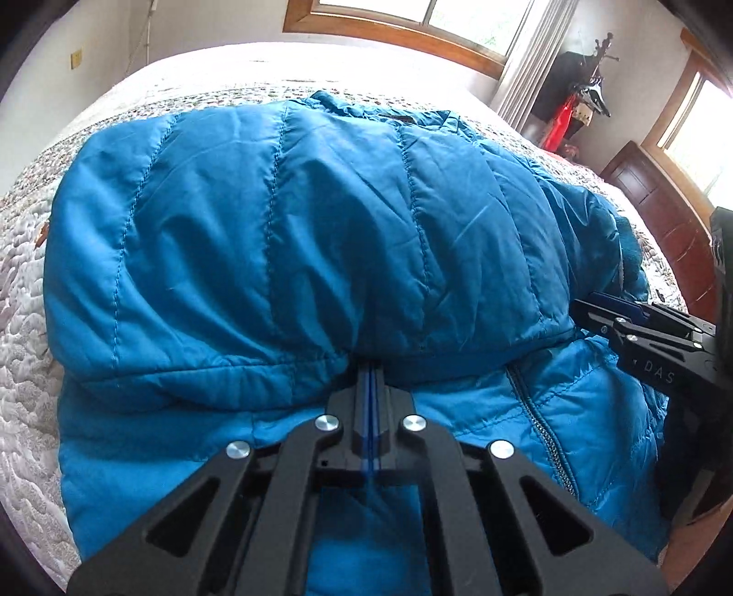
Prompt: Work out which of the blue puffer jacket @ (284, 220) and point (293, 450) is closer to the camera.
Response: point (293, 450)

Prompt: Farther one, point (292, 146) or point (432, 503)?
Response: point (292, 146)

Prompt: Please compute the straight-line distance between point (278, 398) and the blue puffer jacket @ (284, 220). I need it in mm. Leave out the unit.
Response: 65

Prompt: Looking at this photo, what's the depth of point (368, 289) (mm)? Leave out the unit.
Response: 106

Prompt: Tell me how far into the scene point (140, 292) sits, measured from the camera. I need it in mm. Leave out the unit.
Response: 79

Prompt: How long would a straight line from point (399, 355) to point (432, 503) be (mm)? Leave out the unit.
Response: 62

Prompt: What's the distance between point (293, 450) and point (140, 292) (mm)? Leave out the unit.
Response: 79

